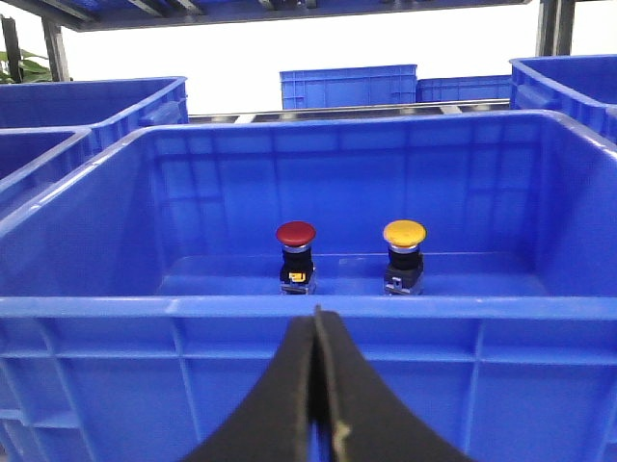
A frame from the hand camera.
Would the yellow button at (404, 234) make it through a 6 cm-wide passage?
yes

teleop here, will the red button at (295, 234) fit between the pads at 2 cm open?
no

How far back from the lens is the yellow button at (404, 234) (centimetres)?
44.1 cm

